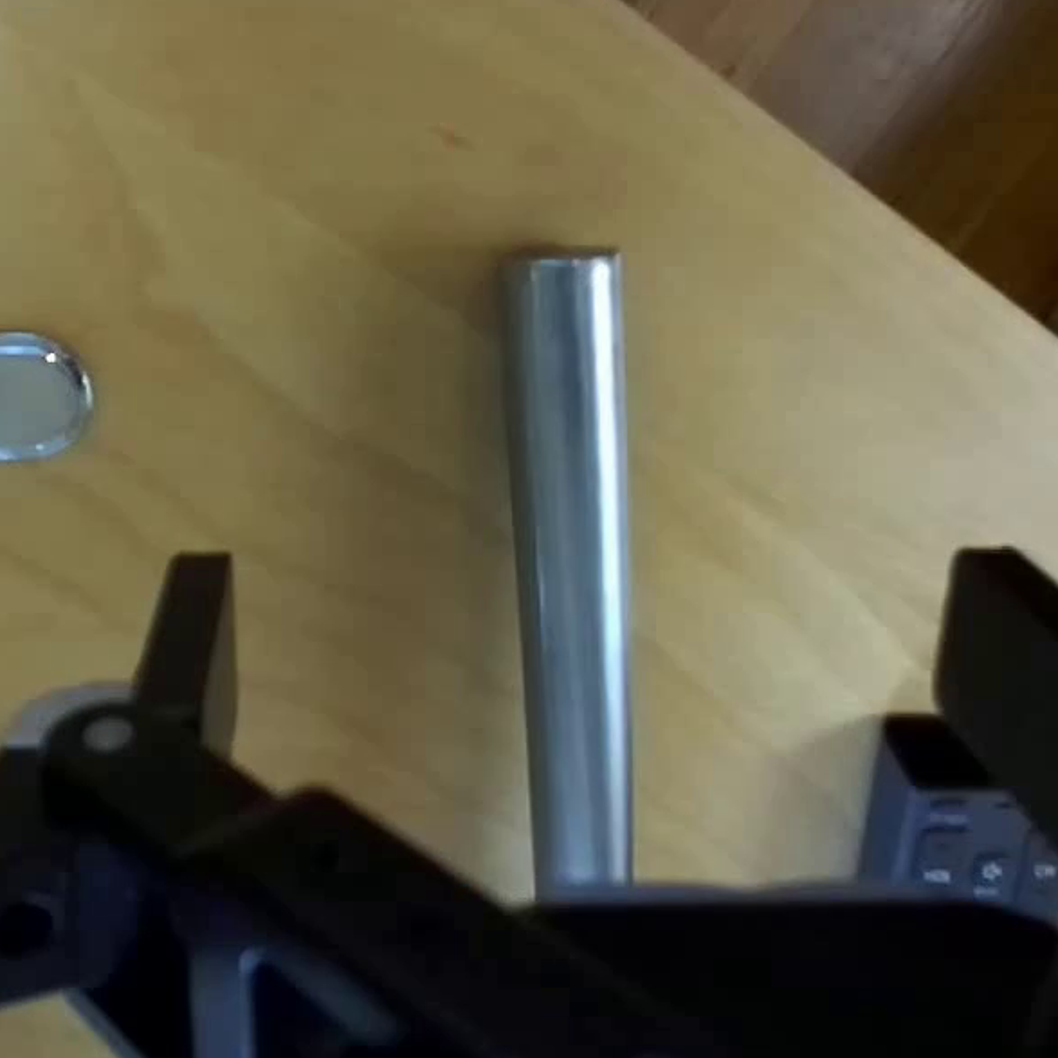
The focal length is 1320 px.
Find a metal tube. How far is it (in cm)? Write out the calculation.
Location: (566, 395)
Edges: (518, 575), (628, 572)
Apparent size = √((628 - 518)² + (575 - 572)²) = 110 px
Real size ≈ 2.1 cm
Depth = focal length · real size / apparent size = 1320 · 2.1 / 110 = 25.2 cm
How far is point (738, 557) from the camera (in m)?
0.279
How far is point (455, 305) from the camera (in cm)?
25.3
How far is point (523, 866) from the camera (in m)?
0.296
